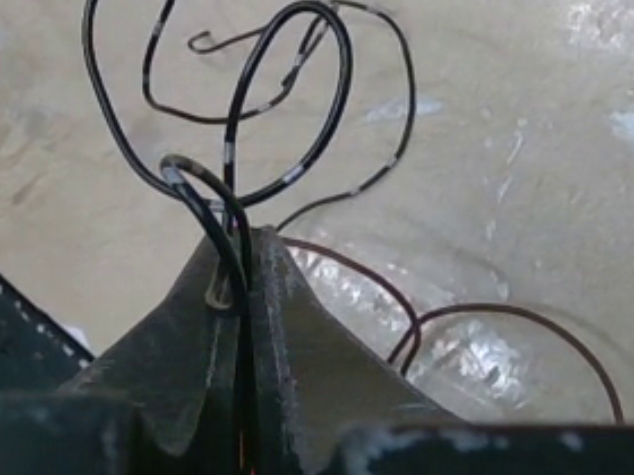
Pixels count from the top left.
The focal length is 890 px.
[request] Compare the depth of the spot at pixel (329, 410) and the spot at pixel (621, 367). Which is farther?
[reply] spot at pixel (621, 367)
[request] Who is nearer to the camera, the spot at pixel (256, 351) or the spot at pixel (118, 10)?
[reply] spot at pixel (256, 351)
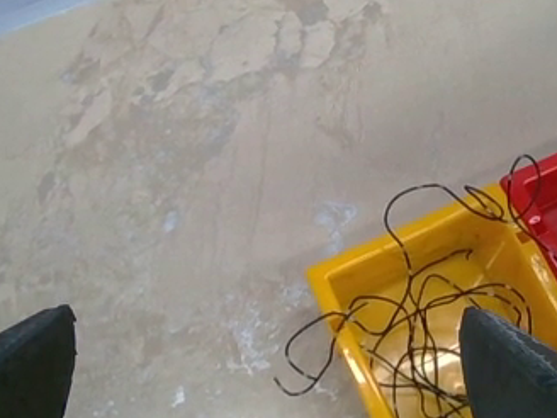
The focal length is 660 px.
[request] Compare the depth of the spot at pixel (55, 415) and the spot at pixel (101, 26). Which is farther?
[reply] spot at pixel (101, 26)
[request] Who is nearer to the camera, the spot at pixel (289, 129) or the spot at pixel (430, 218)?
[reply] spot at pixel (430, 218)
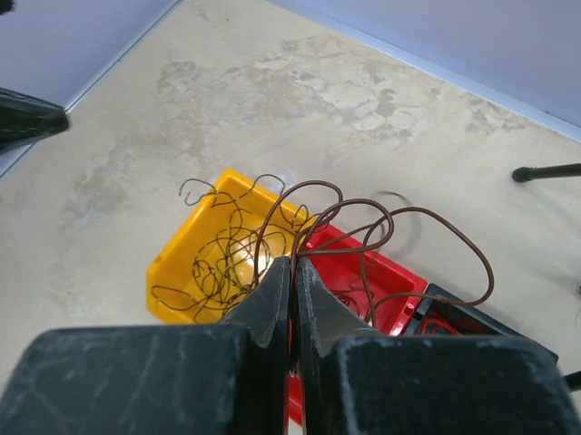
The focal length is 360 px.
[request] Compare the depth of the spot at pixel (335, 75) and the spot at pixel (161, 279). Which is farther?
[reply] spot at pixel (335, 75)
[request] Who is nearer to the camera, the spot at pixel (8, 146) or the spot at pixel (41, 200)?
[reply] spot at pixel (8, 146)
